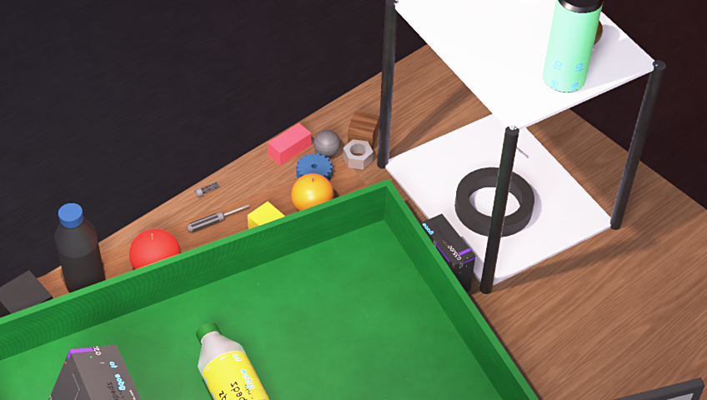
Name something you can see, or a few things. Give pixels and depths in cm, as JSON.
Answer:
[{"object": "nut", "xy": [358, 148], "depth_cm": 190.5}]

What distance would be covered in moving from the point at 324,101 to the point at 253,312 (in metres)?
1.212

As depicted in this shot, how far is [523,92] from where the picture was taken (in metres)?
1.563

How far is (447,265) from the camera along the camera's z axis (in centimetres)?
168.7

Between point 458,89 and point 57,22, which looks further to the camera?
point 57,22

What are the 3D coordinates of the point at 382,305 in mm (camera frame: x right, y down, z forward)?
(38, 141, 1732)

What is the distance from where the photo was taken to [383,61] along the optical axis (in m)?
1.737

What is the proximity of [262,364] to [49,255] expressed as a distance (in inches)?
40.73

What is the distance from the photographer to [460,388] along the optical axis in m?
1.649

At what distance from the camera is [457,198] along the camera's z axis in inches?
71.75

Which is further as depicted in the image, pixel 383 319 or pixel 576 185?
pixel 576 185

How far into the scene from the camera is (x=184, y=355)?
167.3 cm

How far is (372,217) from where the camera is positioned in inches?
71.33

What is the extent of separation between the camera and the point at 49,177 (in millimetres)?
2707

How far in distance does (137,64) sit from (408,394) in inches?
59.60

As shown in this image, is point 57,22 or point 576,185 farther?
point 57,22

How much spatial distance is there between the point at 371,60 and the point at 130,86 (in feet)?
1.795

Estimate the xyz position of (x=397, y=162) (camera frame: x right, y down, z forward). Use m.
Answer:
(0.064, -0.054, 1.897)
